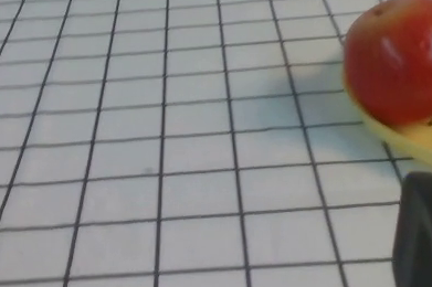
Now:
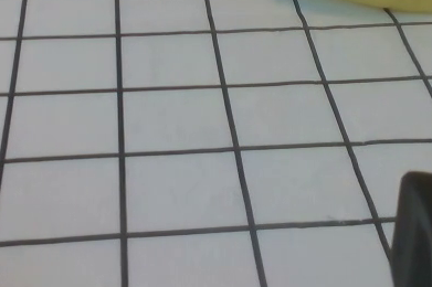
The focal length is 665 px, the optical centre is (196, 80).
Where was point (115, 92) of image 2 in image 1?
[244, 270]
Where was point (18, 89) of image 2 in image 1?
[162, 268]
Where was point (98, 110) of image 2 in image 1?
out of view
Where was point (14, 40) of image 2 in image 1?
[155, 221]
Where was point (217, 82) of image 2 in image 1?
[333, 258]
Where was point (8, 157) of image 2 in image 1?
out of view
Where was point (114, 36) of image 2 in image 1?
[238, 215]
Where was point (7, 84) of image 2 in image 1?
[152, 264]
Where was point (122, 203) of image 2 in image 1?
out of view
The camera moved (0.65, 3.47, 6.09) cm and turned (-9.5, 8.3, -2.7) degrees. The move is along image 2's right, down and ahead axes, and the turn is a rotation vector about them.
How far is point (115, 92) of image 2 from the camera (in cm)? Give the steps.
In image 1: (244, 270)
Lens distortion: small
Corrected for the turn = (244, 270) rotated by (9.5, -8.3, 2.7) degrees = (141, 155)
Shift in y = 155 - 92 = 63 px
Pixels from centre = 155 - 80 = 75 px
Depth = (focal length × move down - pixels from centre × move ahead) / shift = (665 × 3.47 - 75 × 6.09) / 63 = (2307.55 - 456.75) / 63 = 1850.8 / 63 = 29.4 cm
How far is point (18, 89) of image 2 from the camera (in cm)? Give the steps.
In image 1: (162, 268)
Lens distortion: small
Corrected for the turn = (162, 268) rotated by (9.5, -8.3, 2.7) degrees = (60, 151)
Shift in y = 151 - 89 = 62 px
Pixels from centre = 151 - 80 = 71 px
Depth = (focal length × move down - pixels from centre × move ahead) / shift = (665 × 3.47 - 71 × 6.09) / 62 = (2307.55 - 432.39) / 62 = 1875.16 / 62 = 30.2 cm
